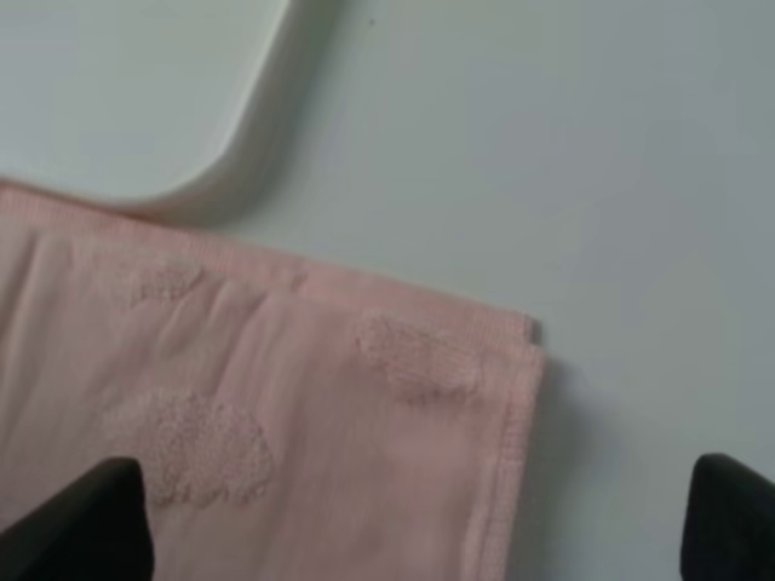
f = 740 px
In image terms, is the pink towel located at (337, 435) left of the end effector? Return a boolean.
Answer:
true
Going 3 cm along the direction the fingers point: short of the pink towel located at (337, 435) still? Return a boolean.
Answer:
true
